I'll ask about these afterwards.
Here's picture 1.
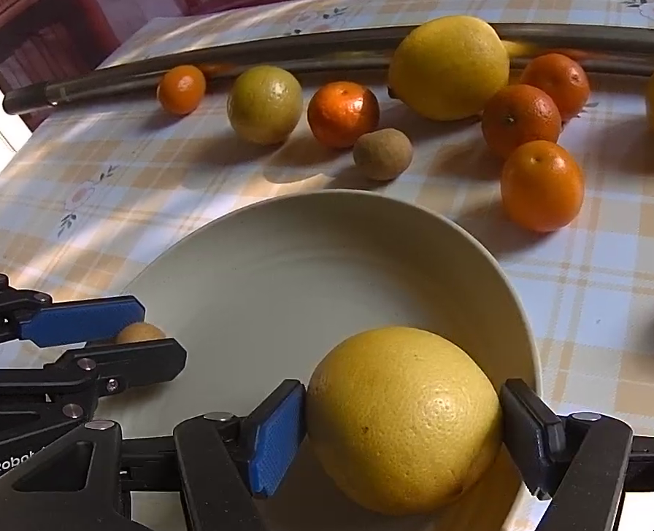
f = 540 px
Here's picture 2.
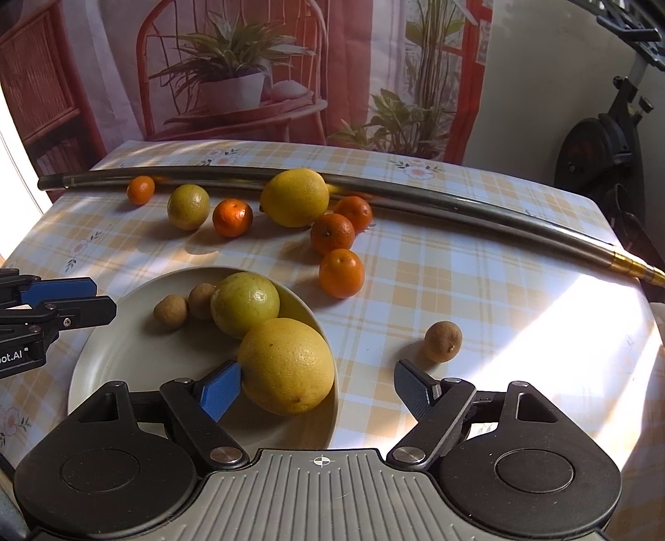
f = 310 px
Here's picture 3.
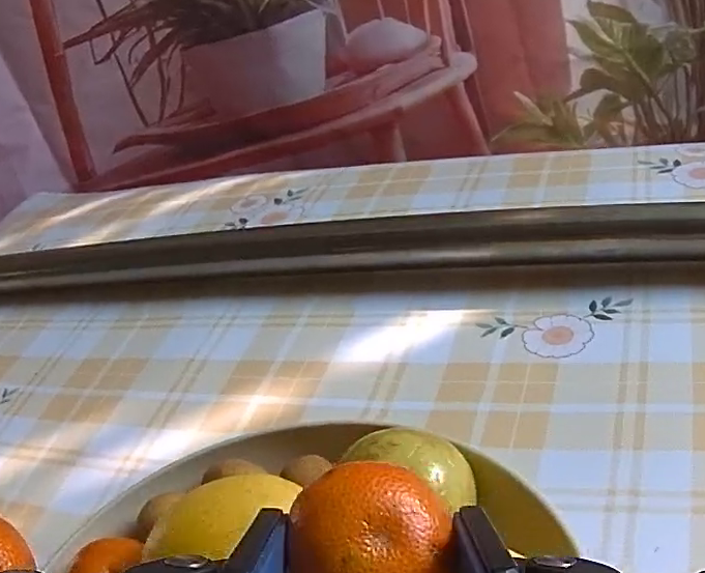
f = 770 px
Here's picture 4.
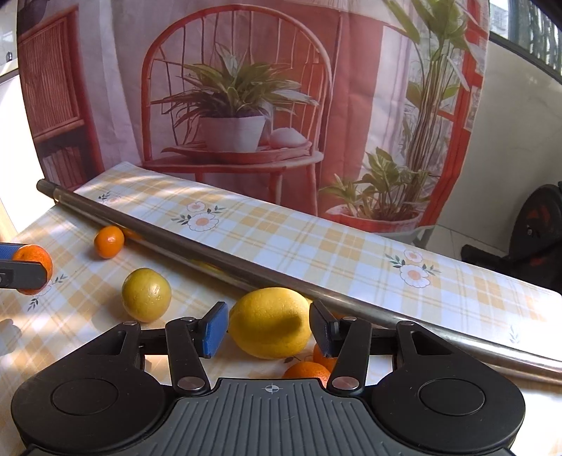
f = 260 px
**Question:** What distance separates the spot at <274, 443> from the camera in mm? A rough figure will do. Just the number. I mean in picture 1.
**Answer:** 109

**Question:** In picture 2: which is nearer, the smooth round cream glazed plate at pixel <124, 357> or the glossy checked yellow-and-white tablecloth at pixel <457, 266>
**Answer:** smooth round cream glazed plate

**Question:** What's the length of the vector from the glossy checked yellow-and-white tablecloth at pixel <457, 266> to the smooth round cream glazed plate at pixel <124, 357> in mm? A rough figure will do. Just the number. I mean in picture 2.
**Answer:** 299

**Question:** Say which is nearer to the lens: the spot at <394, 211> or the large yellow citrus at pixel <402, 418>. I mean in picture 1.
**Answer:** large yellow citrus at pixel <402, 418>

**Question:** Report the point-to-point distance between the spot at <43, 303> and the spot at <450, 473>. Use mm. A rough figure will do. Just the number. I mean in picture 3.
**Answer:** 358

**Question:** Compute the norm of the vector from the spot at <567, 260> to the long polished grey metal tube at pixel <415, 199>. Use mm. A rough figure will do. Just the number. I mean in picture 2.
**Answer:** 194

